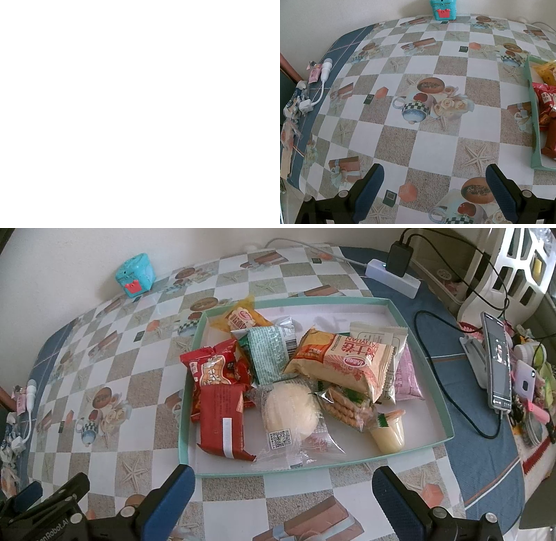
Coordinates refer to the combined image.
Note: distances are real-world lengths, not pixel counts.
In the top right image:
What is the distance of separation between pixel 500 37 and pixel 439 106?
0.28 m

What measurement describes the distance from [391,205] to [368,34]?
584 mm

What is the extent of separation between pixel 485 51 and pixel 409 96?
0.21 metres

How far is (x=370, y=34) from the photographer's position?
472mm

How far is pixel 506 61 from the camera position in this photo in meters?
0.25

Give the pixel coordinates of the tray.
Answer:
(535,116)

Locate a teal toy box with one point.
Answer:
(443, 6)

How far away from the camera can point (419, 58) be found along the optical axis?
1.027ft

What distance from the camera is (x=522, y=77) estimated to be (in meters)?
0.22

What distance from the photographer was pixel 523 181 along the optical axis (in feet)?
0.47

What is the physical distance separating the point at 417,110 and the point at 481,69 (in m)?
0.15

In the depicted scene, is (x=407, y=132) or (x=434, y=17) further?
(x=434, y=17)

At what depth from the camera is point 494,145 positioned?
18.2 cm

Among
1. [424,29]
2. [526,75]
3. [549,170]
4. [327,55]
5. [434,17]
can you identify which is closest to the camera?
[549,170]

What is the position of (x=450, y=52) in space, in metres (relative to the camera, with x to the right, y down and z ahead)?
(0.073, -0.142, 0.300)

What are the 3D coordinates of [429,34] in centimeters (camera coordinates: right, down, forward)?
(2.8, -22.8, 36.1)

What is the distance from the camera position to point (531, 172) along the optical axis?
144mm

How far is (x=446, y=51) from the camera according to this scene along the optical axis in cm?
30.4

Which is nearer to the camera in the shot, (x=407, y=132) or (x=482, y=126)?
(x=482, y=126)
